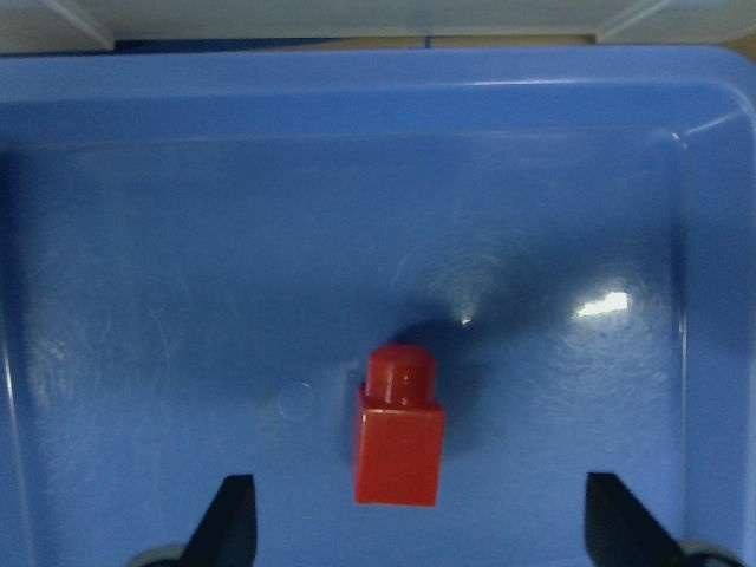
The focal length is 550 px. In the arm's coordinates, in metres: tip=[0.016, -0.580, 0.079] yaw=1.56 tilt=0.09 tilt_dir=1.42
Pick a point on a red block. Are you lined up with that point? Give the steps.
Red block: pixel (399, 416)
Going straight down, the gripper lands at: (403, 422)
Gap right in the picture ≈ -0.001 m
Gap up in the picture ≈ 0.002 m
Picture right, in the arm's axes = (cos(yaw), sin(yaw)) = (cos(1.56), sin(1.56)) = (0.011, 1.000)
Picture up, in the arm's axes = (-sin(yaw), cos(yaw)) = (-1.000, 0.011)
Move = gap right · picture right + gap up · picture up = -0.001 · (0.011, 1.000) + 0.002 · (-1.000, 0.011) = (-0.002, -0.001) m
Target = tip + move = (0.016, -0.580) + (-0.002, -0.001) = (0.014, -0.581) m
Length of the move = √((-0.002)² + (-0.001)²) = 0.002 m
Lined up (within 0.02 m)? 0.002 < 0.02, so yes
